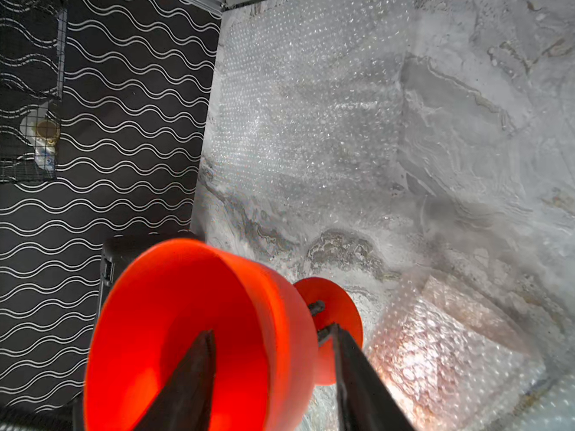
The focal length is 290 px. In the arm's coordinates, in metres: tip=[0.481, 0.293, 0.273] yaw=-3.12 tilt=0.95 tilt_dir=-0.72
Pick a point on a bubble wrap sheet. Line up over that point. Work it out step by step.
Bubble wrap sheet: at (457, 364)
Going straight down, the gripper lands at: (477, 267)
Error right in the image ≈ -0.019 m
Error up in the image ≈ -0.084 m
Image right, in the arm's axes = (cos(yaw), sin(yaw)) = (cos(-3.12), sin(-3.12)) = (-1.000, -0.022)
Image up, in the arm's axes = (-sin(yaw), cos(yaw)) = (0.022, -1.000)
Move = error right · image right + error up · image up = -0.019 · (-1.000, -0.022) + (-0.084) · (0.022, -1.000) = (0.017, 0.084) m
New position = tip + move = (0.481, 0.293) + (0.017, 0.084) = (0.498, 0.377) m
Length of the move = √(0.017² + 0.084²) = 0.086 m
Already lined up (within 0.02 m)? 0.086 ≥ 0.02, so no
